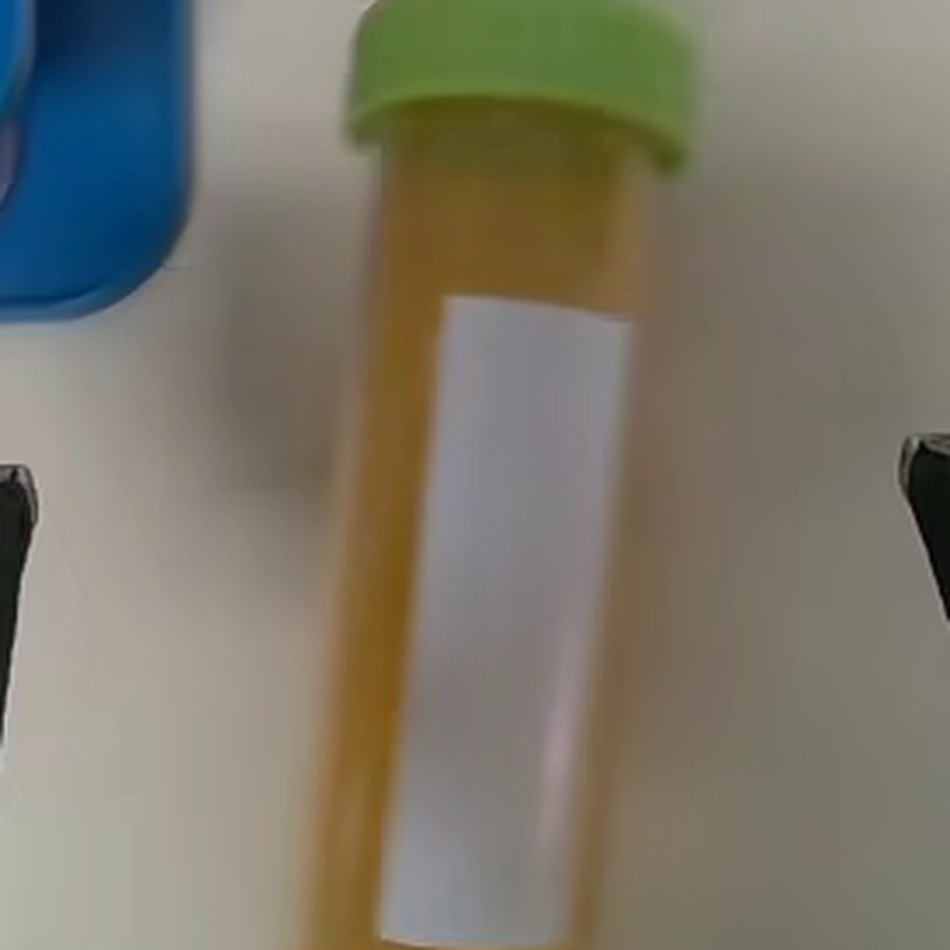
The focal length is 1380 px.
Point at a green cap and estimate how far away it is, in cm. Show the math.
Position in the image: (594, 50)
Endpoints: (356, 50), (695, 81)
Span in pixels = √((695 − 356)² + (81 − 50)²) = 340 px
True span ≈ 3.1 cm
Distance = focal length × true span ÷ span in pixels = 1380 × 3.1 ÷ 340 = 12.6 cm
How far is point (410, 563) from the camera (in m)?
0.123
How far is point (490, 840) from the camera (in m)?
0.120
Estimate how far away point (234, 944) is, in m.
0.141
